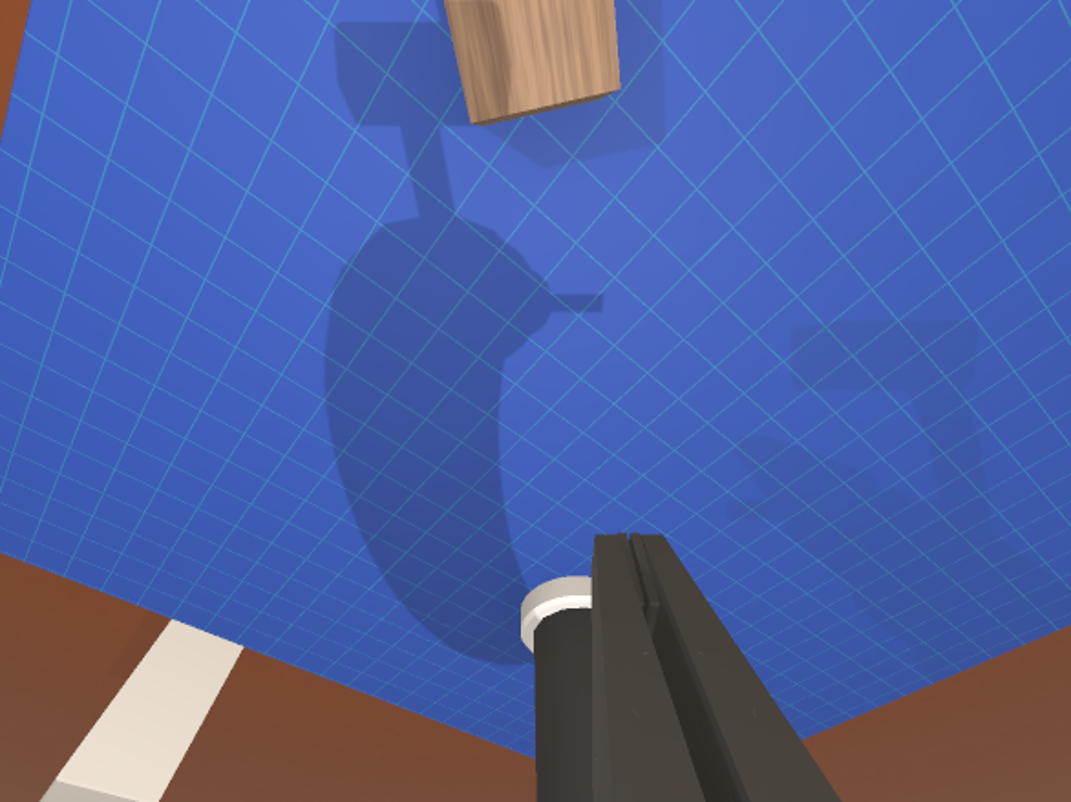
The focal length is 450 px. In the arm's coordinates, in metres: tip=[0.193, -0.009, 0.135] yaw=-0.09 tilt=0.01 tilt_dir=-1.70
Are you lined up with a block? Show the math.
Block: at (530, 31)
Spot straight below the gripper: (564, 300)
Error right in the image ≈ -0.020 m
Error up in the image ≈ 0.106 m
Image right, in the arm's axes = (cos(yaw), sin(yaw)) = (cos(-0.09), sin(-0.09)) = (0.996, -0.090)
Image up, in the arm's axes = (-sin(yaw), cos(yaw)) = (0.090, 0.996)
Move = error right × image right + error up × image up = -0.020 × (0.996, -0.090) + 0.106 × (0.090, 0.996) = (-0.010, 0.107) m
New position = tip + move = (0.193, -0.009) + (-0.010, 0.107) = (0.183, 0.098) m
Distance to move = √((-0.010)² + 0.107²) = 0.107 m
Lined up (within 0.02 m)? 0.107 ≥ 0.02, so no
